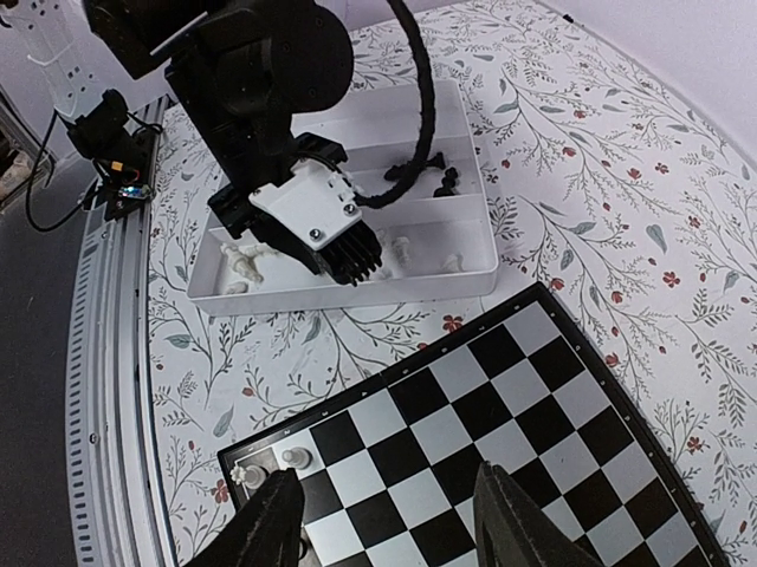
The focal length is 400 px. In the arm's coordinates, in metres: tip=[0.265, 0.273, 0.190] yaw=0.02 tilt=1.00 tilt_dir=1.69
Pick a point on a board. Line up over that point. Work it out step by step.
Board: pixel (513, 392)
Spot straight below the gripper: (428, 496)
Error right in the image ≈ 0.062 m
Error up in the image ≈ 0.065 m
Image right, in the arm's axes = (cos(yaw), sin(yaw)) = (cos(0.02), sin(0.02)) = (1.000, 0.020)
Image up, in the arm's axes = (-sin(yaw), cos(yaw)) = (-0.020, 1.000)
Move = error right × image right + error up × image up = 0.062 × (1.000, 0.020) + 0.065 × (-0.020, 1.000) = (0.061, 0.066) m
Target = tip + move = (0.265, 0.273) + (0.061, 0.066) = (0.326, 0.339) m
Length of the move = √(0.061² + 0.066²) = 0.090 m
Lined up already (within 0.02 m)? 0.090 ≥ 0.02, so no
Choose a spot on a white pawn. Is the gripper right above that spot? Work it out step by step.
White pawn: pixel (298, 457)
Spot straight below the gripper: (428, 496)
Error right in the image ≈ -0.085 m
Error up in the image ≈ 0.028 m
Image right, in the arm's axes = (cos(yaw), sin(yaw)) = (cos(0.02), sin(0.02)) = (1.000, 0.020)
Image up, in the arm's axes = (-sin(yaw), cos(yaw)) = (-0.020, 1.000)
Move = error right × image right + error up × image up = -0.085 × (1.000, 0.020) + 0.028 × (-0.020, 1.000) = (-0.086, 0.026) m
Target = tip + move = (0.265, 0.273) + (-0.086, 0.026) = (0.179, 0.299) m
Length of the move = √((-0.086)² + 0.026²) = 0.090 m
Lined up (within 0.02 m)? 0.090 ≥ 0.02, so no
